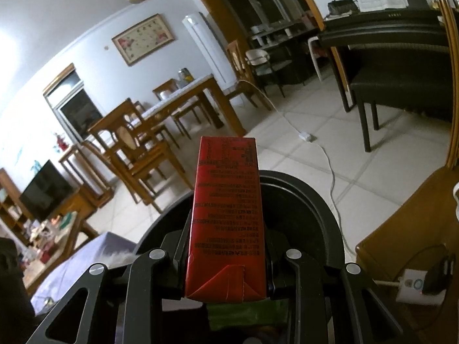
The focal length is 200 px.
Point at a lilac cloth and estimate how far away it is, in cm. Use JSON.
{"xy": [64, 276], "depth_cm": 32.1}
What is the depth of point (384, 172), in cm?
91.9
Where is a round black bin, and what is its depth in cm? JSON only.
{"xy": [294, 210], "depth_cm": 22.1}
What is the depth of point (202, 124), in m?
3.51
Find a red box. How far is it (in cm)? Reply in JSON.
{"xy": [227, 257], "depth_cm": 7.8}
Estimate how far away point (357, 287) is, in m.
0.05
